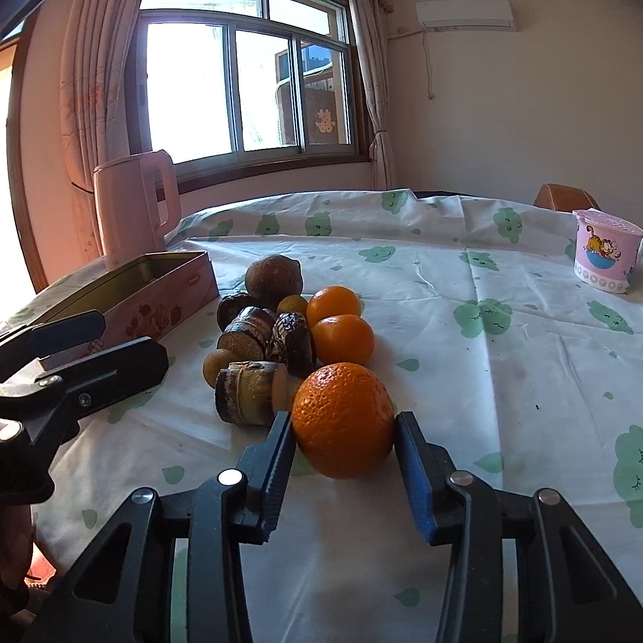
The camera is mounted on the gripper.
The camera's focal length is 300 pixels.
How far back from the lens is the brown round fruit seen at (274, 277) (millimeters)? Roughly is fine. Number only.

227

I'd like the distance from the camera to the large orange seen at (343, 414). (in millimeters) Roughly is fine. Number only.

98

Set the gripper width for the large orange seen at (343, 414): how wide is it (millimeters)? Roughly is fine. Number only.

36

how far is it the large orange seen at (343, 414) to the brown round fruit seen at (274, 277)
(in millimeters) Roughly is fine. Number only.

158

